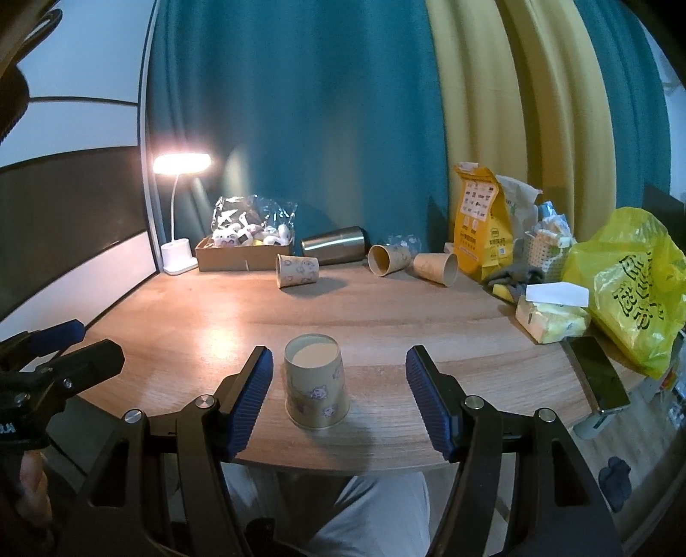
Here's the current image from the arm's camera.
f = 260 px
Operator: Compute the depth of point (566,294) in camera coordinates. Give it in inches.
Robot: 12.3 in
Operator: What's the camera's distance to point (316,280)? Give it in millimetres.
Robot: 571 mm
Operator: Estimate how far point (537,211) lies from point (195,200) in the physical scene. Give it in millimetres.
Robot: 890 mm
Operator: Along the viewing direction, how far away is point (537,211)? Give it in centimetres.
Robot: 47.8 cm
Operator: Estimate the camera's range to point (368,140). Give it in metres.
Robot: 0.617 m
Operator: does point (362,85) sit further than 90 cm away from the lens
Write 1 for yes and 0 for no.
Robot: 0
